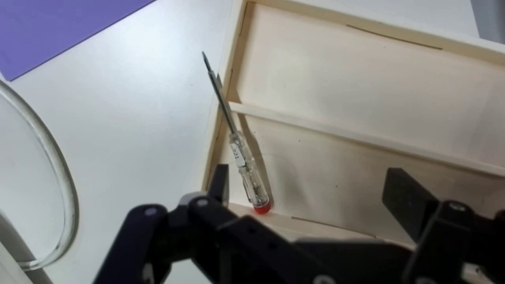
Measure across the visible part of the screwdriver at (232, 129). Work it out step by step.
Physical span ≈ 14.4 cm
Opposite edges: (202, 51), (264, 213)
Span in the image = √((264 − 202)² + (213 − 51)²) = 173 px
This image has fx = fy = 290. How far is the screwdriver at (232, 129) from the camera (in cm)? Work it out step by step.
Distance from the camera = focal length × physical span / span in the image = 290 × 14.4 / 173 = 24.1 cm
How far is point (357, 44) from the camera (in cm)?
23.3
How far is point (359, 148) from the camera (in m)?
0.250
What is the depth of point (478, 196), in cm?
25.6
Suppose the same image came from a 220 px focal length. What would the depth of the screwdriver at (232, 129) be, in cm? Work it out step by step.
Distance from the camera = focal length × physical span / span in the image = 220 × 14.4 / 173 = 18.3 cm
